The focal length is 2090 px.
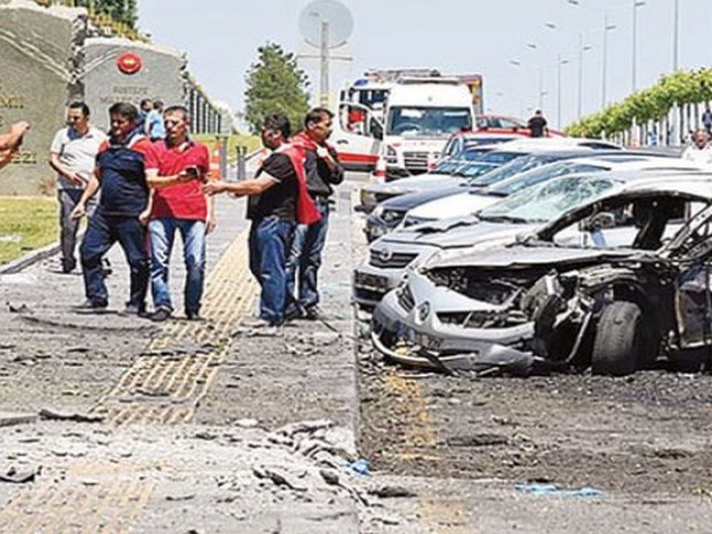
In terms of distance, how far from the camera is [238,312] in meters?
17.4

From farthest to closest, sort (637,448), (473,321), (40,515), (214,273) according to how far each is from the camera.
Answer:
1. (214,273)
2. (473,321)
3. (637,448)
4. (40,515)

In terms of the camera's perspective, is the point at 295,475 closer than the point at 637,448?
Yes

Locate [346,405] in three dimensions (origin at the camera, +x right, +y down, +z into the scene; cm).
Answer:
(-6, 80, 1206)

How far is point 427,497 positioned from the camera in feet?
31.8

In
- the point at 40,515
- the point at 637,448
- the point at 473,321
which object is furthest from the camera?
the point at 473,321

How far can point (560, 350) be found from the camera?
47.3 ft

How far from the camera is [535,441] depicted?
11579 mm

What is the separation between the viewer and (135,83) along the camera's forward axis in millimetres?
41578

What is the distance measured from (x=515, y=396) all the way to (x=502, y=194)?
814 centimetres

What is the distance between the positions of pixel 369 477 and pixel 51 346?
5.15m

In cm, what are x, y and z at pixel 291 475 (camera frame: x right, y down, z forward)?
(-29, 95, 953)

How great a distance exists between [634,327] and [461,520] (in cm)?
548

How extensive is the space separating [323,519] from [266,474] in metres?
1.00

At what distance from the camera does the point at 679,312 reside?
14540 mm

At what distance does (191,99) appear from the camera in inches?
2626

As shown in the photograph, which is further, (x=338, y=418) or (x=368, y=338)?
(x=368, y=338)

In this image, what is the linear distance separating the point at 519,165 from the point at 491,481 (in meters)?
14.3

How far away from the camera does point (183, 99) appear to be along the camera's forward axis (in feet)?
145

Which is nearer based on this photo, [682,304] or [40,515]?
[40,515]

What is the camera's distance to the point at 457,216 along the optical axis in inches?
814

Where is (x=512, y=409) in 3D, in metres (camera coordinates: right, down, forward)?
(0.97, 0.88, 12.91)

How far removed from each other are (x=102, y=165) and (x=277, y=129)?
4.56 ft
